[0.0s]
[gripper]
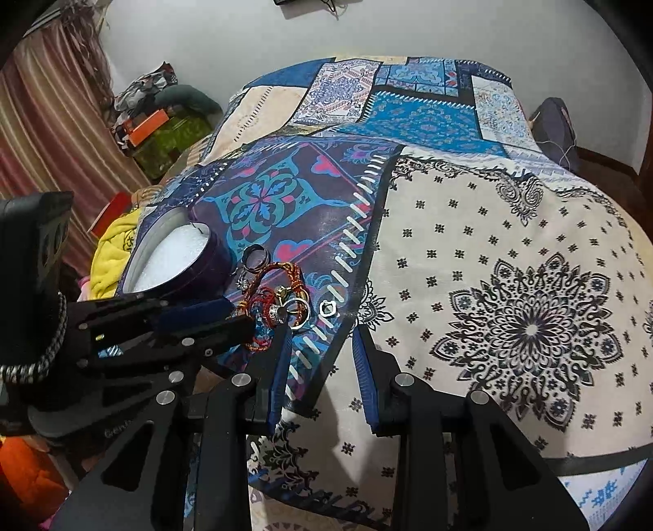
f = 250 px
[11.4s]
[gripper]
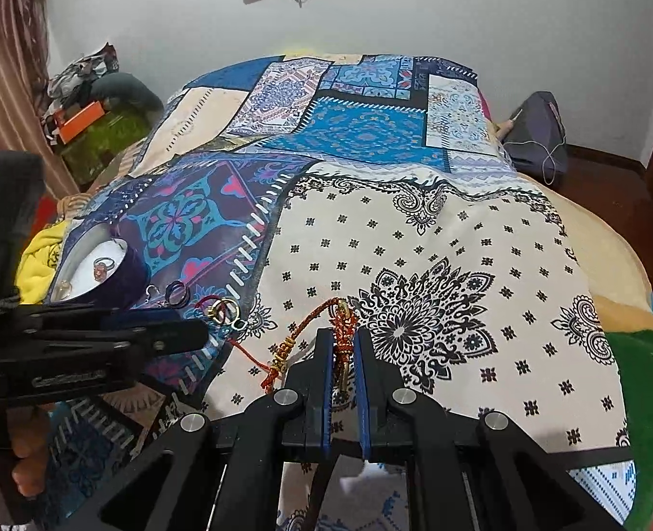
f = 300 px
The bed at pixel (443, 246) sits 18.4 centimetres from the camera.
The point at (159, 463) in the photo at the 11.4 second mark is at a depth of 5.1 centimetres.
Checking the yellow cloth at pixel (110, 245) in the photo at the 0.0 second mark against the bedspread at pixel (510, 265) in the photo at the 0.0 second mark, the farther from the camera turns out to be the yellow cloth.
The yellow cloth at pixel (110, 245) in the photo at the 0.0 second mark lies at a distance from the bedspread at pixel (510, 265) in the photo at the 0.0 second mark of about 69.3 centimetres.
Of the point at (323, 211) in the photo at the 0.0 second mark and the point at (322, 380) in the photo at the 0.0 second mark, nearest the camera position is the point at (322, 380) in the photo at the 0.0 second mark.
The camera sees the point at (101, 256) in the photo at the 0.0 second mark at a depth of 43.9 centimetres.
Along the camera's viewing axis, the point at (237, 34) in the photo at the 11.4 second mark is 107.7 centimetres out.
